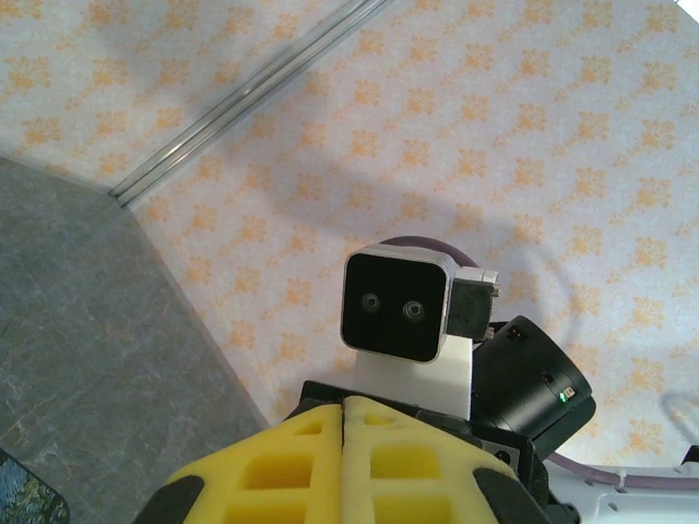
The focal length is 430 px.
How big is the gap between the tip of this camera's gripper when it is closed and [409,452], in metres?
0.025

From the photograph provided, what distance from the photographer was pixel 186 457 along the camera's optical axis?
0.468 metres

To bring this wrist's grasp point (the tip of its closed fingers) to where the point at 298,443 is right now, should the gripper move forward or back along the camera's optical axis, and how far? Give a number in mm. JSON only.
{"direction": "back", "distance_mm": 22}

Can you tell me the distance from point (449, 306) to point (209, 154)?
2.382 feet

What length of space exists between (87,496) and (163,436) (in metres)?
0.121

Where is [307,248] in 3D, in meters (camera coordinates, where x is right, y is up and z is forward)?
(-0.064, 0.026, 0.751)

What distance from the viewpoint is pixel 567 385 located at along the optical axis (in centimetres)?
22.3

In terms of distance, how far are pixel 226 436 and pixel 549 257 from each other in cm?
55.5

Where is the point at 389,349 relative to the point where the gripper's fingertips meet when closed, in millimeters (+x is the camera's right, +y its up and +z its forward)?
(16, 1, 72)

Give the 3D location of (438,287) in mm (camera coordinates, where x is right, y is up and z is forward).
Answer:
(35, -9, 158)

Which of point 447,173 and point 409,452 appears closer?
point 409,452

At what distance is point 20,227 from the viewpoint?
473 mm

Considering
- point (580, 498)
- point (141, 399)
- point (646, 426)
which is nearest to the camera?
point (580, 498)

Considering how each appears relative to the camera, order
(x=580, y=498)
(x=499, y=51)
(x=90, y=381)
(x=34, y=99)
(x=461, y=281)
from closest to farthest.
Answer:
(x=461, y=281) → (x=580, y=498) → (x=90, y=381) → (x=34, y=99) → (x=499, y=51)

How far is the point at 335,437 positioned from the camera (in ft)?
0.241

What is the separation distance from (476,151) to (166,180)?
560mm

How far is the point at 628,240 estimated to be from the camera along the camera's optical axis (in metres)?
0.669

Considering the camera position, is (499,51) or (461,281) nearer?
(461,281)

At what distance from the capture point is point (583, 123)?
69.5 cm

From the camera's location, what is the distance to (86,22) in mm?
503

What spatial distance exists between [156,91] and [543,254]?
659 millimetres

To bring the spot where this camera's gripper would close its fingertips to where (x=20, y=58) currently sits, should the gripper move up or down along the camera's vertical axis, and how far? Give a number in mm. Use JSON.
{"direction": "up", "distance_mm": 270}

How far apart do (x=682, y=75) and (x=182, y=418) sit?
2.924 feet

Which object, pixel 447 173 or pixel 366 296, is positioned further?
pixel 447 173

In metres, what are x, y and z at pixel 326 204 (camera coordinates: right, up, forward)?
(-0.032, 0.102, 0.753)

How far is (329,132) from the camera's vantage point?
76.3cm

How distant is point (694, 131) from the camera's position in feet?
2.189
